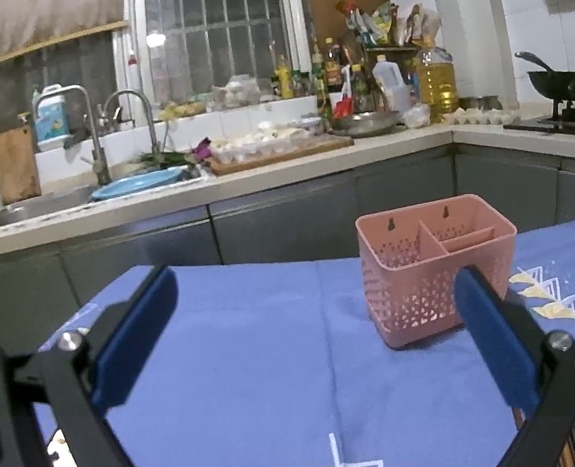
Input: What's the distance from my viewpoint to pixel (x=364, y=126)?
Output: 102.1 cm
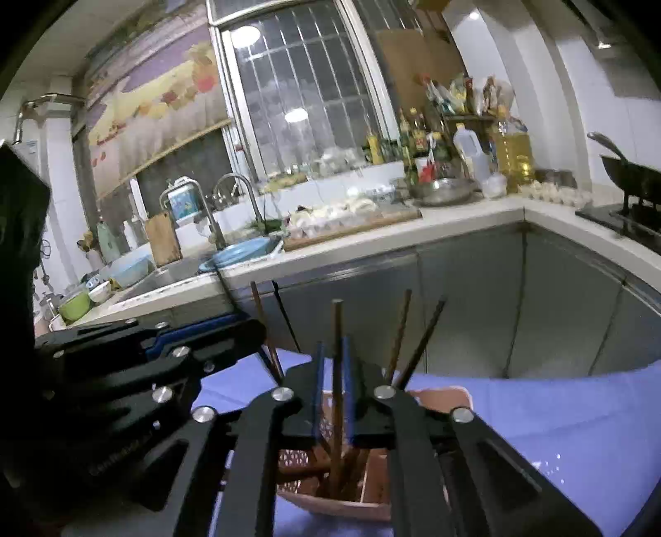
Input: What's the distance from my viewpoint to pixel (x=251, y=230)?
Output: 106.9 cm
